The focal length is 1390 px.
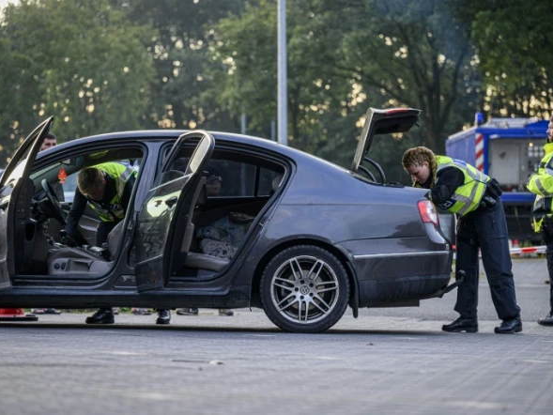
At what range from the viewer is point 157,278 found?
31.6 ft

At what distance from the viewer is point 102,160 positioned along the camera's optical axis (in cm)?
1061

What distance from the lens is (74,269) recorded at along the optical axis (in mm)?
10322

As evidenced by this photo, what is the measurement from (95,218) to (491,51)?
23982 millimetres

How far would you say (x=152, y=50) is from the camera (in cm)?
6863

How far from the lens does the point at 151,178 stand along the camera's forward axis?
9.95 metres

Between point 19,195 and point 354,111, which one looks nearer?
point 19,195

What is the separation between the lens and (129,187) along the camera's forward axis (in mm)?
10931

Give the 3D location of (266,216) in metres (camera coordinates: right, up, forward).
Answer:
(-0.07, -0.06, 9.85)

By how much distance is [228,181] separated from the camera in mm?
10891

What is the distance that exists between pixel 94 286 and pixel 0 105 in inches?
1615

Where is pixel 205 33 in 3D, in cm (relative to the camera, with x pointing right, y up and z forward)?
(-359, 876, 7013)

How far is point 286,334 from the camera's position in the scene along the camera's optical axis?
971 cm

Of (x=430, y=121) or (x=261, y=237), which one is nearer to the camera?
(x=261, y=237)

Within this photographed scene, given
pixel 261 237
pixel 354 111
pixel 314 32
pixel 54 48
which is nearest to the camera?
pixel 261 237

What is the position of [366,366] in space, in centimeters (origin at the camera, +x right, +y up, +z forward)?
(46, -82, 718)

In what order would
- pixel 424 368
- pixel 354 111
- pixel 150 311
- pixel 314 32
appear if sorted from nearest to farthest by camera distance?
pixel 424 368
pixel 150 311
pixel 314 32
pixel 354 111

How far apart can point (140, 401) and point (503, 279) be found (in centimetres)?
576

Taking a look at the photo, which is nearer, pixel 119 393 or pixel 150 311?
pixel 119 393

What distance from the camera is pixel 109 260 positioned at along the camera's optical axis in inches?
405

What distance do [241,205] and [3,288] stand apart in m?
2.04

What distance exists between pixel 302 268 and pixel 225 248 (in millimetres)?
888

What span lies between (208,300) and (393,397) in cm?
407
